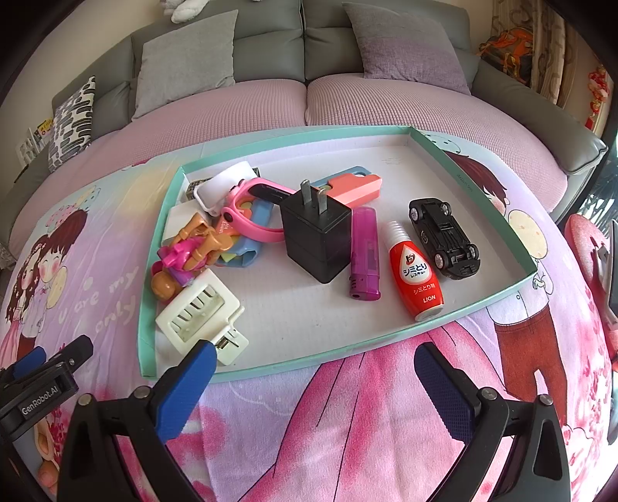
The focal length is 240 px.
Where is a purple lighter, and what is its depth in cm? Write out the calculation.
Pixel: (365, 255)
Endpoints: (351, 253), (378, 253)
Size in pixels = 378 - 351 = 27 px
True size ≈ 1.9 cm
Depth = focal length * true size / size in pixels = 240 * 1.9 / 27 = 16.9 cm
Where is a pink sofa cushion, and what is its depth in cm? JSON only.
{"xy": [386, 100], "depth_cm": 38.0}
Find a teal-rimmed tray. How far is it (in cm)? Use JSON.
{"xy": [347, 328], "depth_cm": 14.7}
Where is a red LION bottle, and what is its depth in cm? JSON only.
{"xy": [415, 270], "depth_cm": 14.3}
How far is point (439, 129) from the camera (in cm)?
35.2
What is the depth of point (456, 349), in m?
0.132
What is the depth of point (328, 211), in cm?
13.1
